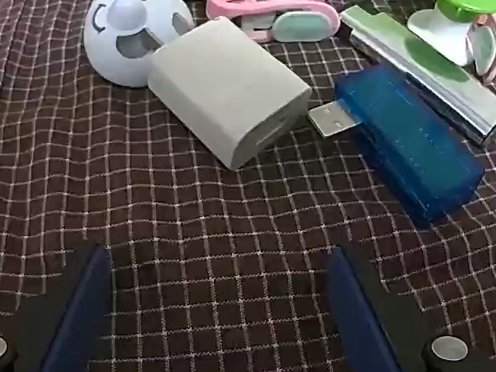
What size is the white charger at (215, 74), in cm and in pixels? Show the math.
Real size ≈ 4.2 cm
Endpoints: (178, 37), (277, 136)
Apparent size = √((277 - 178)² + (136 - 37)²) = 140 px
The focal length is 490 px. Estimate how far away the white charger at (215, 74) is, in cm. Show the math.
Depth = focal length · real size / apparent size = 490 · 4.2 / 140 = 14.7 cm
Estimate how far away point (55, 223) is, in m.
0.129
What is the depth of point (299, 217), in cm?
13.0
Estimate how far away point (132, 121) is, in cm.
15.5
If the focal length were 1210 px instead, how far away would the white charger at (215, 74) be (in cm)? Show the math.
Depth = focal length · real size / apparent size = 1210 · 4.2 / 140 = 36.3 cm
